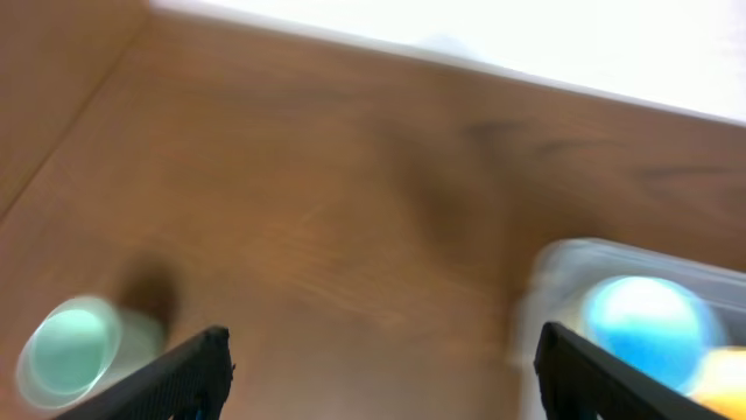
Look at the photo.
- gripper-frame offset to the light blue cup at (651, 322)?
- 19.5 cm to the right, 11.5 cm down, 13.3 cm forward
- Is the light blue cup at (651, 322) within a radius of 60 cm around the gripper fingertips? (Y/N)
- Y
